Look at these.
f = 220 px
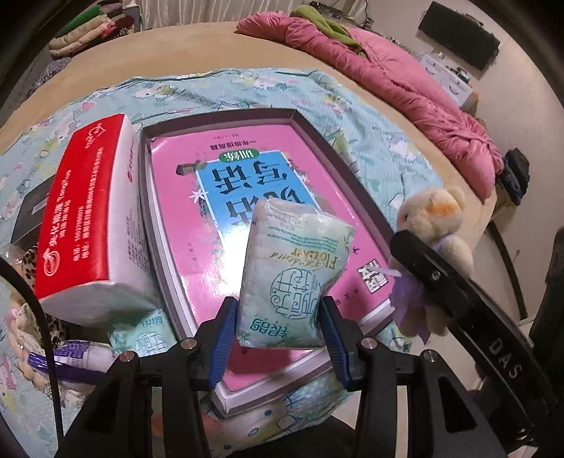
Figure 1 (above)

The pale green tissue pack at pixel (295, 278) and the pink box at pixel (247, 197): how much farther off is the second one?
Approx. 4.8 inches
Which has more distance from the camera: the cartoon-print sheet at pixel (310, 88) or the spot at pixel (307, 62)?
The spot at pixel (307, 62)
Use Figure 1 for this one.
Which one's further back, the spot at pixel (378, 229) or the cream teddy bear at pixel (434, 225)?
The spot at pixel (378, 229)
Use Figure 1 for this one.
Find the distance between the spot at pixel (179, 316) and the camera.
Approx. 5.6 inches
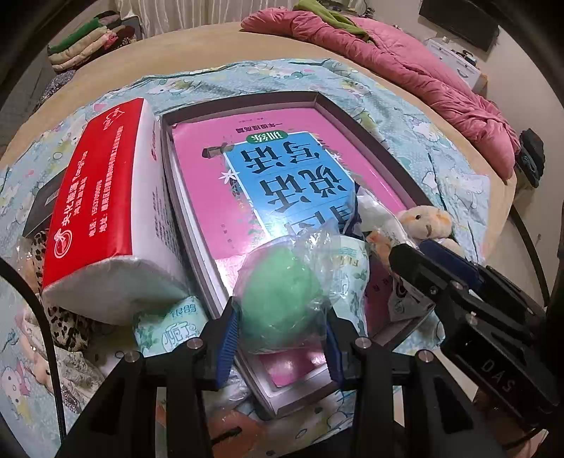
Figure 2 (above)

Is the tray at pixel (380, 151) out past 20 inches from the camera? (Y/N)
N
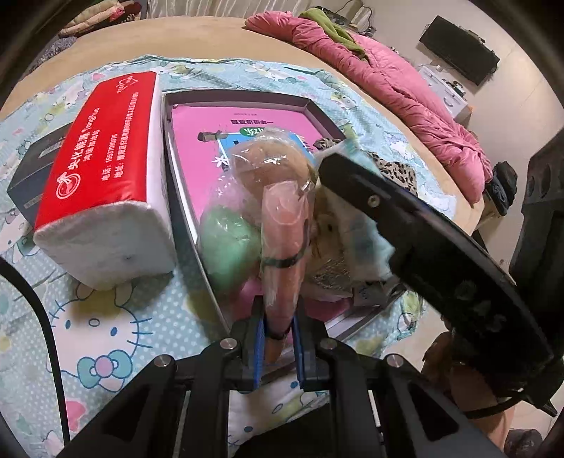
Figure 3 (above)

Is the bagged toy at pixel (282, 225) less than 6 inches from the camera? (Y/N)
Y
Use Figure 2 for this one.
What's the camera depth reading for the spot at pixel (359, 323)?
Approx. 4.9 inches
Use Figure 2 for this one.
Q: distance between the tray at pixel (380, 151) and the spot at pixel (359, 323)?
Approx. 8.0 inches
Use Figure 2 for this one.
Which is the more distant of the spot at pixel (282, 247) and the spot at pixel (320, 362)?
The spot at pixel (320, 362)
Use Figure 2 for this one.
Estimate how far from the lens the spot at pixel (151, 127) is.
Approx. 5.7 inches
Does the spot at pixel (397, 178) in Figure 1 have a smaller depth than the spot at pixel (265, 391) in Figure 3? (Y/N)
N
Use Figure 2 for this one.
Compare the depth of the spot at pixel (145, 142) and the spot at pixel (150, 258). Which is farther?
The spot at pixel (145, 142)
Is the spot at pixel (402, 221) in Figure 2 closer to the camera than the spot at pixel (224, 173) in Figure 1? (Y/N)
Y
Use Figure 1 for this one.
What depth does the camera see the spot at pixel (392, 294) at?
Approx. 5.2 inches
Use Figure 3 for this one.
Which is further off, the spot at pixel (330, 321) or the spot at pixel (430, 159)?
The spot at pixel (430, 159)
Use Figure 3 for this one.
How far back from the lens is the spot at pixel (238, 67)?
Approx. 13.7 inches
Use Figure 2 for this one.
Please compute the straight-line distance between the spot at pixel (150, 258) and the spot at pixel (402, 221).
Approx. 8.1 inches
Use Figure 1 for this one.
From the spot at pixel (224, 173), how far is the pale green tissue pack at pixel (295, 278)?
Approx. 6.9 inches
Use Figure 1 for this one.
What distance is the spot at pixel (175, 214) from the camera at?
Approx. 7.6 inches
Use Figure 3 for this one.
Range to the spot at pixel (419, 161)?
Approx. 15.7 inches
